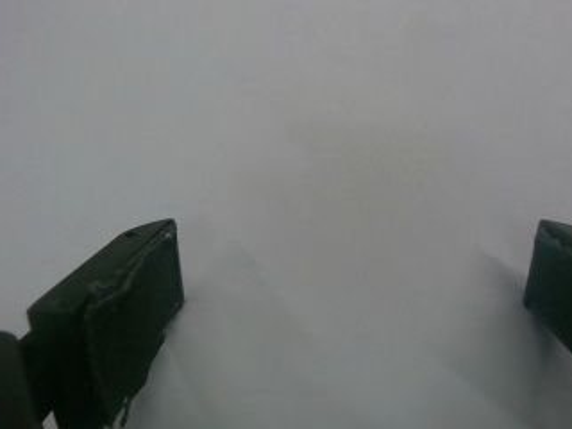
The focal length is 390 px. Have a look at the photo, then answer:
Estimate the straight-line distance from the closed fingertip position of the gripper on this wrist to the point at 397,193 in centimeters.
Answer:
2.1

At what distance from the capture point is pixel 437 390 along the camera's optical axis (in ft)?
0.285

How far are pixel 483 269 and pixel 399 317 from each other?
0.094 feet

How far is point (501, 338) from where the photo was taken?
0.093m

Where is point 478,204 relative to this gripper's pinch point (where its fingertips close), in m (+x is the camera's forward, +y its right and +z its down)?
(0.001, 0.039, -0.009)

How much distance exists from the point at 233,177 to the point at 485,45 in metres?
0.117

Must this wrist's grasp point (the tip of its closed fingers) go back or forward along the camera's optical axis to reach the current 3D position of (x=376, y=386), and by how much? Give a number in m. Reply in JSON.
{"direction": "back", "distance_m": 0.023}

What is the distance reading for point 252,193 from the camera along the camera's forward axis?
0.398 feet

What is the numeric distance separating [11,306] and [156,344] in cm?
5.4

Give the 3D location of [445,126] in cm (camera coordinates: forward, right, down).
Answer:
(13.0, 5.5, -3.1)

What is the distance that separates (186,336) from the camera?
3.95 inches

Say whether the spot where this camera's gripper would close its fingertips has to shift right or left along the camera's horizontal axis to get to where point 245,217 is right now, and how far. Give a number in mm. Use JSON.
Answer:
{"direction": "left", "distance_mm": 30}

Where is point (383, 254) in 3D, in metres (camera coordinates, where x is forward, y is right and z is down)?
(0.106, 0.027, 0.011)

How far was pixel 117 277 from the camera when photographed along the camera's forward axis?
0.222 ft

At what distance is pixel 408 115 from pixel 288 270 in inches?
2.81

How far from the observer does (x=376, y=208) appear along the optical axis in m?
0.114

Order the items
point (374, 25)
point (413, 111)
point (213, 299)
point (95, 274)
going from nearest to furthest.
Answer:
point (95, 274) < point (213, 299) < point (413, 111) < point (374, 25)

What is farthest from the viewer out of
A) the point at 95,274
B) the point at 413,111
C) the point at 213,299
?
the point at 413,111

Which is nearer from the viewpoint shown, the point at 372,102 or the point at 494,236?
the point at 494,236

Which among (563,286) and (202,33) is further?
(202,33)

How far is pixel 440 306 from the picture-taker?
97 millimetres

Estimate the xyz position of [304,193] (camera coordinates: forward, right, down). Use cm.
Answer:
(11.9, 0.6, -0.6)

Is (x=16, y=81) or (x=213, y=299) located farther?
(x=16, y=81)

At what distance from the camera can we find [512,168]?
11.8 centimetres

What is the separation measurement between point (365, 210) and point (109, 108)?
3.98 inches

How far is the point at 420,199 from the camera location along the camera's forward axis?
115mm

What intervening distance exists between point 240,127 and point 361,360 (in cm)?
8.6
